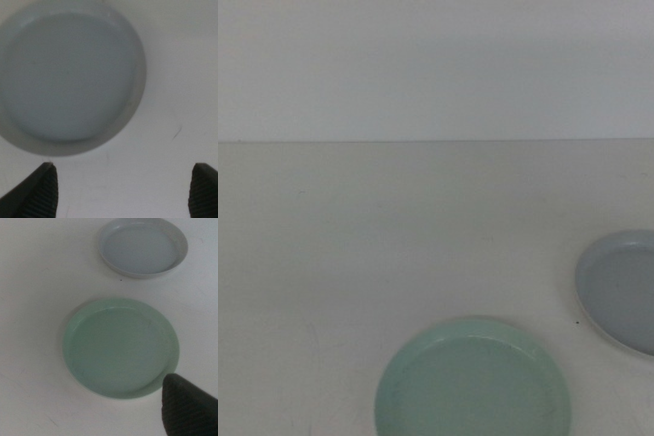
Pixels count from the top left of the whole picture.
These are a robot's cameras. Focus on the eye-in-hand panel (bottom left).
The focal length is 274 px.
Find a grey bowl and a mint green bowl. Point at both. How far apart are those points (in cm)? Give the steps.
Grey bowl: at (143, 246), depth: about 64.1 cm
Mint green bowl: at (121, 346), depth: about 47.9 cm
Offset in the image plane: about 23.6 cm
Depth offset = 64.1 - 47.9 = 16.2 cm
Straight-line distance = sqrt(offset in the image plane^2 + depth offset^2) = sqrt(23.6^2 + 16.2^2) = 28.6 cm
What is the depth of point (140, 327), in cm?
50.2
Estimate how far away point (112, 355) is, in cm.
47.1
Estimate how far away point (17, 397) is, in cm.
43.4
